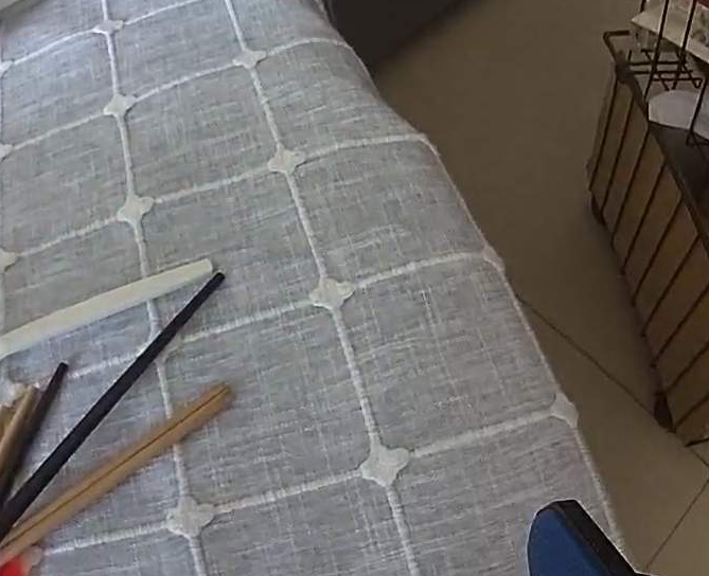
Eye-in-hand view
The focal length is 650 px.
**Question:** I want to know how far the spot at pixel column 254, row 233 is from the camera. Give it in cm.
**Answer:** 27 cm.

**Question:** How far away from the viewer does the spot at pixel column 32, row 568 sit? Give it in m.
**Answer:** 0.21 m.

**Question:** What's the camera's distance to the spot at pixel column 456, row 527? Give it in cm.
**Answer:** 21 cm.

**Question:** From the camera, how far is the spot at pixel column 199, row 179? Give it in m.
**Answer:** 0.28 m.

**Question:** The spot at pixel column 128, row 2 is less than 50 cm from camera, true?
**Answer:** Yes.

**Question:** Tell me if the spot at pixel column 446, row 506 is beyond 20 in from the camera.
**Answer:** No.

